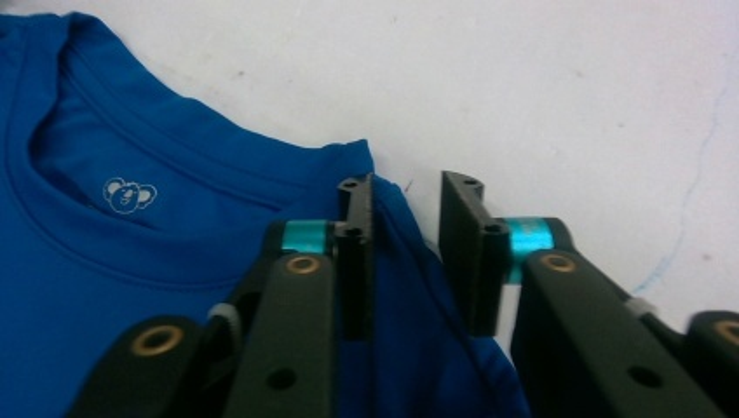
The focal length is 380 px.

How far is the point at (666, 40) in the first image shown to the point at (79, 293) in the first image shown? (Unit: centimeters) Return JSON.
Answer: {"estimate_cm": 20.9}
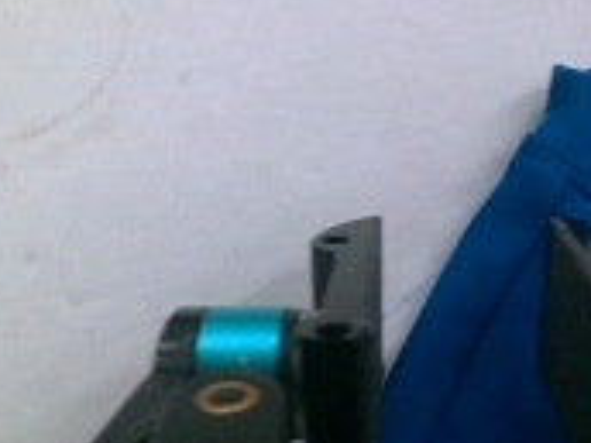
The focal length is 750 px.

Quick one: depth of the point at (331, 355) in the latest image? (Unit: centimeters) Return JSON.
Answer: {"estimate_cm": 7.0}
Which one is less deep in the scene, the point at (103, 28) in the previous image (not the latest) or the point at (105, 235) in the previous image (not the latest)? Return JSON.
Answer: {"estimate": "point at (105, 235) in the previous image (not the latest)"}
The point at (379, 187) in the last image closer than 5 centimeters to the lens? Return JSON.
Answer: {"estimate": false}
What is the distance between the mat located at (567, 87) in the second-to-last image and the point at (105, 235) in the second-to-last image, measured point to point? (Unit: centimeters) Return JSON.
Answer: {"estimate_cm": 15.4}
